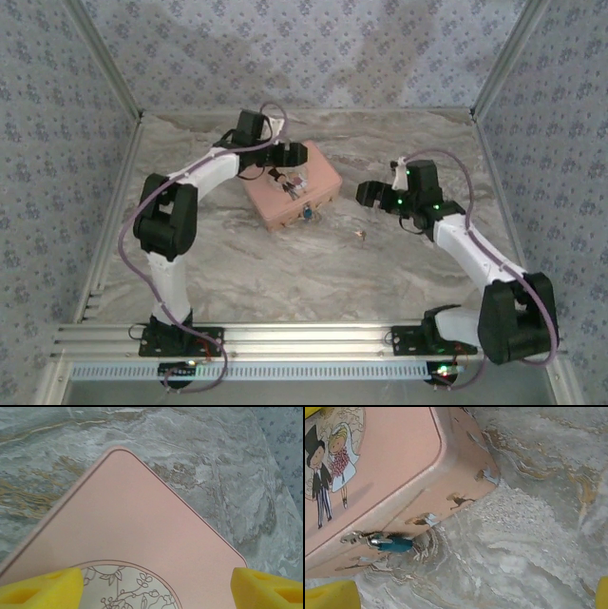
[request] How far ahead of your fingertips is the padlock at (x=394, y=544), counting only the way the gripper faces?
[reply] I'd say 0.141 metres.
[request] How far left/right must the TCP travel to sit in line with the padlock at (x=394, y=544)?
[reply] From here, 0.077 metres left.
